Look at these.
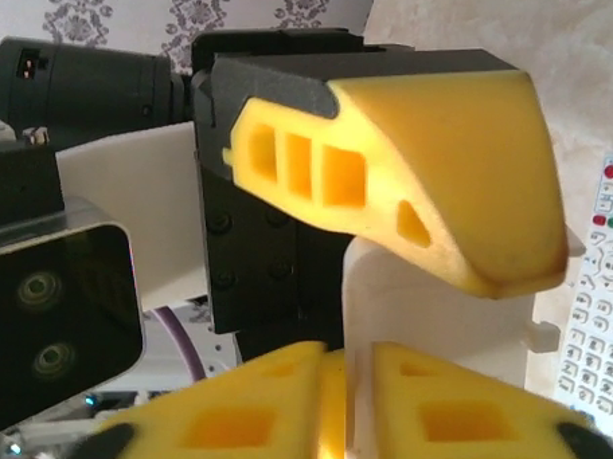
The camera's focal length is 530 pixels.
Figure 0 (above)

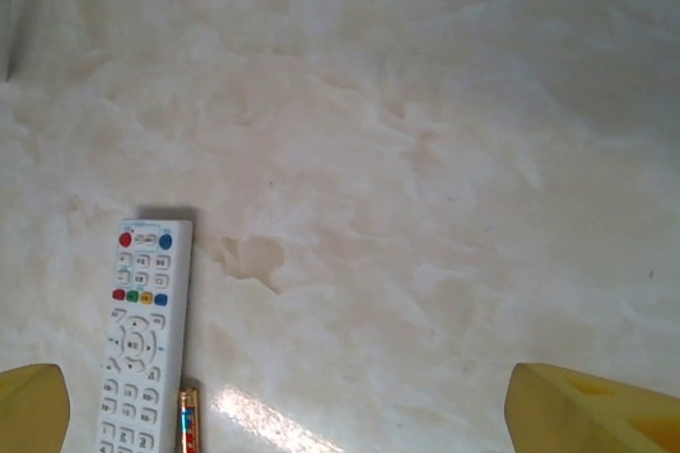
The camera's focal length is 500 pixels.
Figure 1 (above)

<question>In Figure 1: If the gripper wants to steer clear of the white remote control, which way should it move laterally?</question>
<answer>right</answer>
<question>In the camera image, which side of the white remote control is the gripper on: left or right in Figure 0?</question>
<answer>left</answer>
